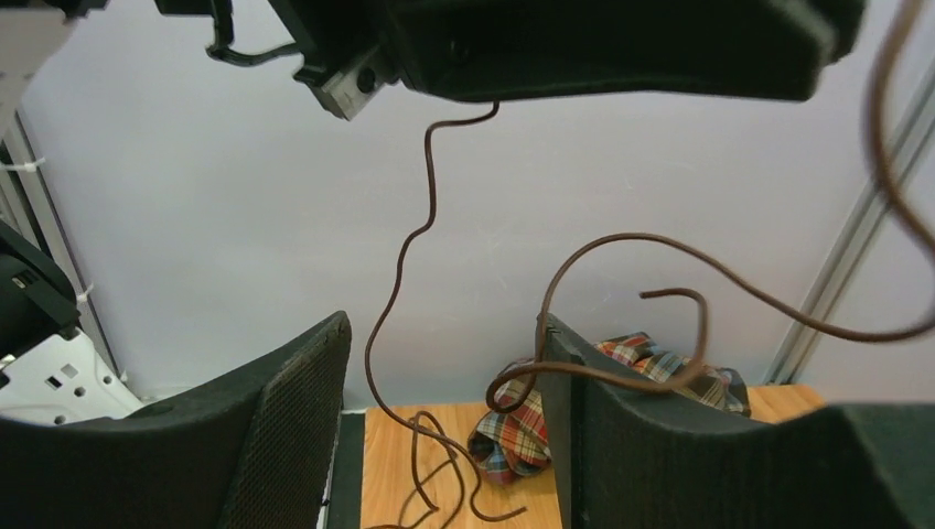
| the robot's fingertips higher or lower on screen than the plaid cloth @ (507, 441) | higher |
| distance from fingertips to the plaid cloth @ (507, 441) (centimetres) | 43.5 |
